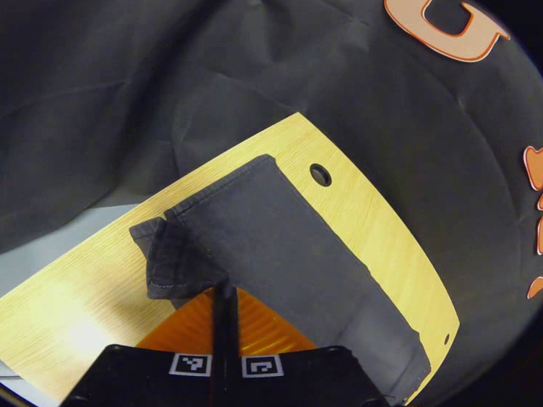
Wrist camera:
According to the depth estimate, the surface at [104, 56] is 26.3 cm from the camera.
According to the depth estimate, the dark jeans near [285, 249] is 34.3 cm from the camera.
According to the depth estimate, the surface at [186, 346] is 7.6 cm from the camera.
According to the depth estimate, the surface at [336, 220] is 42.2 cm from the camera.
